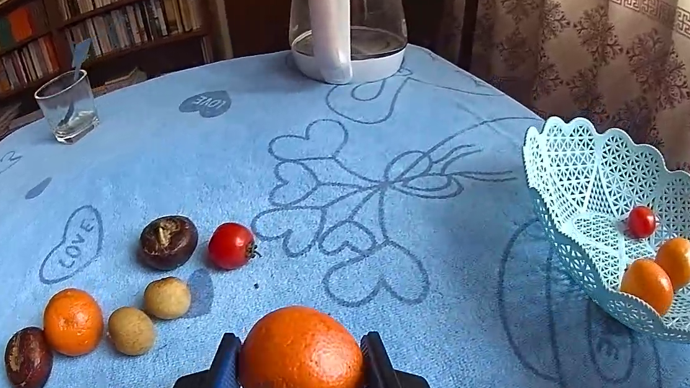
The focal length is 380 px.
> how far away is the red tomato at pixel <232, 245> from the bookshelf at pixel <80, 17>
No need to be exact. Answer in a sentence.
Taking depth into account, the bookshelf at pixel <80, 17> and the red tomato at pixel <232, 245> are 197 cm apart.
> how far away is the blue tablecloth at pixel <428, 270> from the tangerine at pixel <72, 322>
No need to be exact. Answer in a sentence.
Taking depth into account, the tangerine at pixel <72, 322> and the blue tablecloth at pixel <428, 270> are 21 cm apart.
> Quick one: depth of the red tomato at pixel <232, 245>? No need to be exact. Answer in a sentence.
The camera is separated from the red tomato at pixel <232, 245> by 23 cm.
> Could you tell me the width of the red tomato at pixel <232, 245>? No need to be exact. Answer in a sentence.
The real-world width of the red tomato at pixel <232, 245> is close to 3 cm.
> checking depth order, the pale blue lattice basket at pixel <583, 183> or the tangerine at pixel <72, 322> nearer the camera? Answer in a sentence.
Measured from the camera, the closer of the pale blue lattice basket at pixel <583, 183> and the tangerine at pixel <72, 322> is the tangerine.
